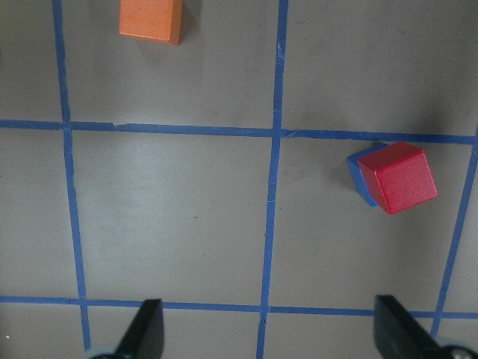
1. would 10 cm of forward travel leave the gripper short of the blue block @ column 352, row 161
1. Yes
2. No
1.
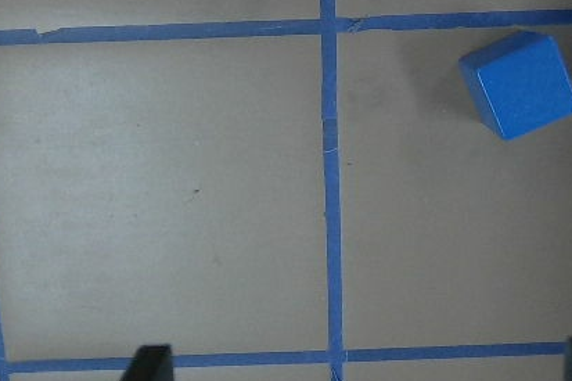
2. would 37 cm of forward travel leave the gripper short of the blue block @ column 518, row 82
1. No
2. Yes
1.
